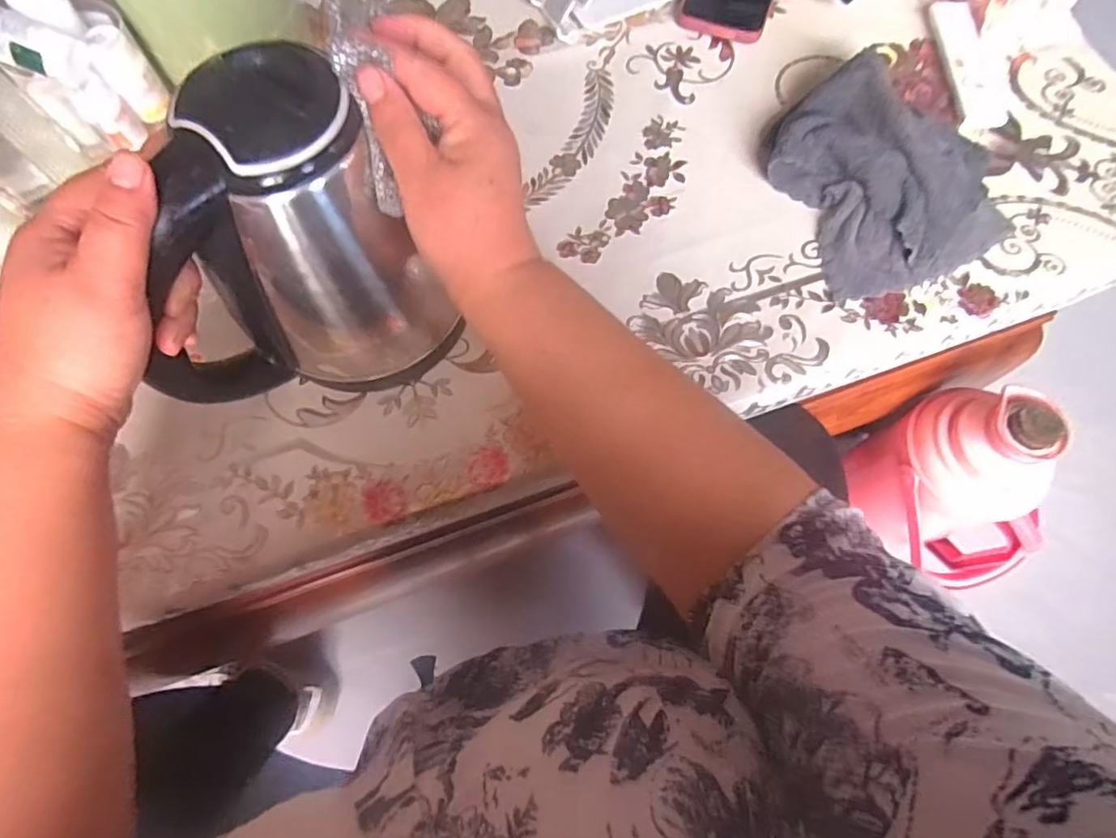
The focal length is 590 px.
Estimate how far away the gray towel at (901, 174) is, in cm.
47.5
